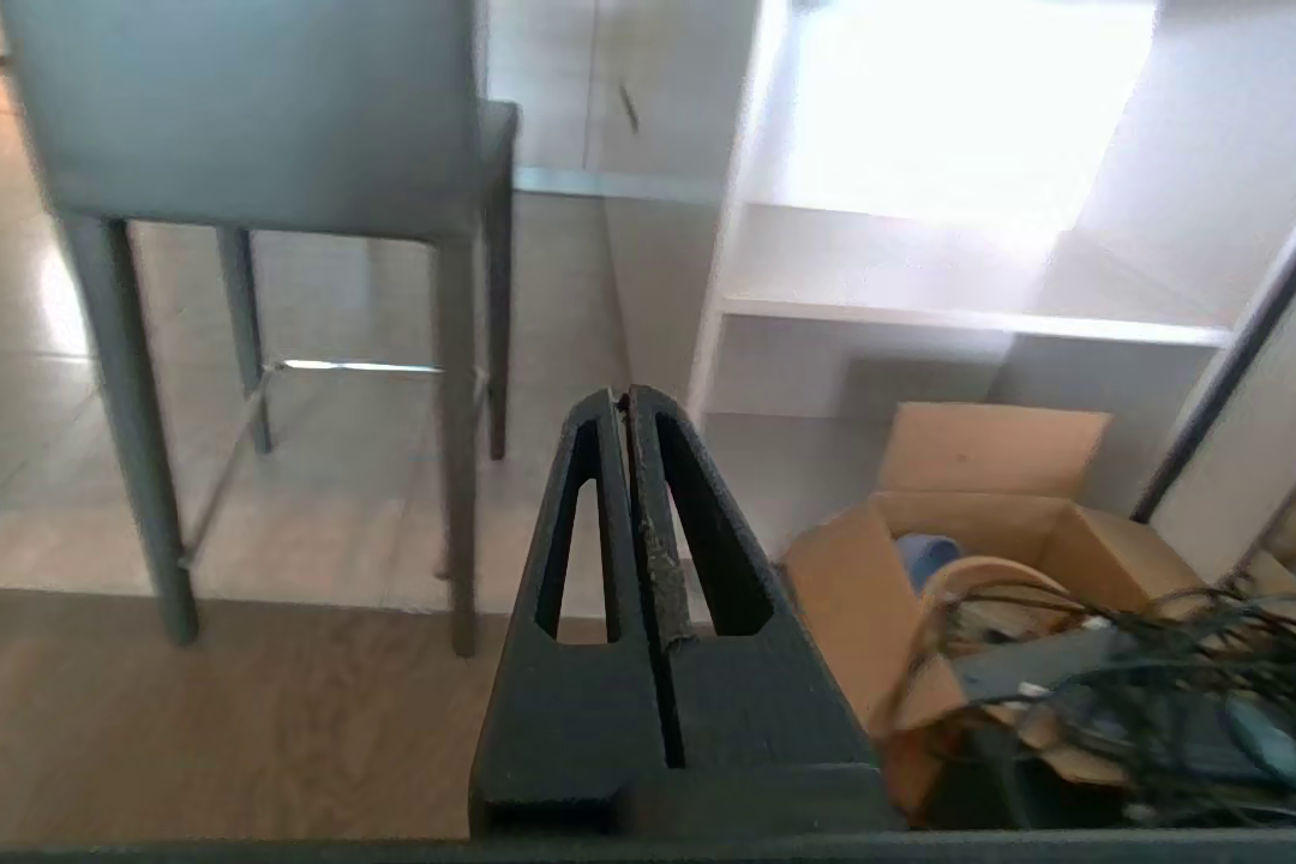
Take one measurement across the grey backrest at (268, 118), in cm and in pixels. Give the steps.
Actual size ≈ 36.4 cm
Edge pixels: (27, 118), (477, 118)
Apparent size = 477 - 27 = 450 px
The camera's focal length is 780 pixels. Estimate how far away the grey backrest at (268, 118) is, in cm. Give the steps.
Distance from the camera = focal length · actual size / apparent size = 780 · 36.4 / 450 = 63.1 cm
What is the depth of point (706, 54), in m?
0.876
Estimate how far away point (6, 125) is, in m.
2.750
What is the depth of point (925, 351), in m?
1.205
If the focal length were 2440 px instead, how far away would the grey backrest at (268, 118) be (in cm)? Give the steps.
Distance from the camera = focal length · actual size / apparent size = 2440 · 36.4 / 450 = 197.4 cm
